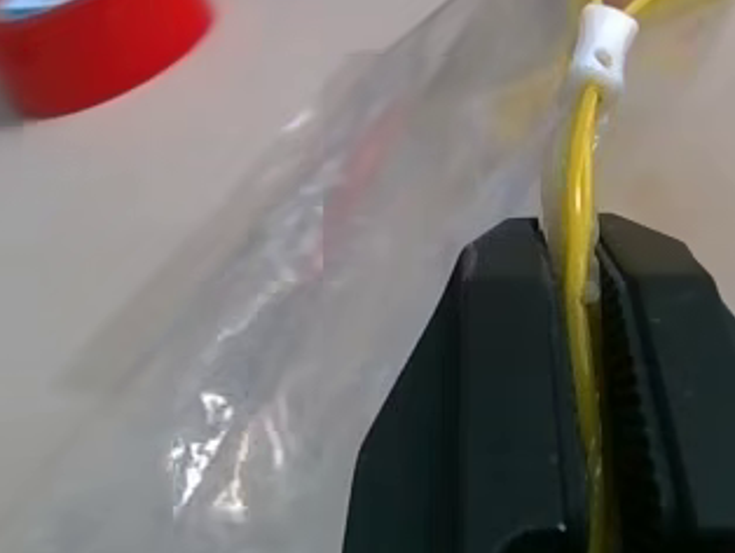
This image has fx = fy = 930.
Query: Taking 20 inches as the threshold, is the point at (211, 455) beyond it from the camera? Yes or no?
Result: no
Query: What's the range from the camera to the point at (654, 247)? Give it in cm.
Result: 8.1 centimeters
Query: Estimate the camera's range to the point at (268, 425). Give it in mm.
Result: 221 millimeters
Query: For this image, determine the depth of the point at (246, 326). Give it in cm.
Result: 25.3 centimeters
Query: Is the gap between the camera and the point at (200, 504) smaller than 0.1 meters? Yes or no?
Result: no
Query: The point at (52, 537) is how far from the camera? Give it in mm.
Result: 225 millimeters
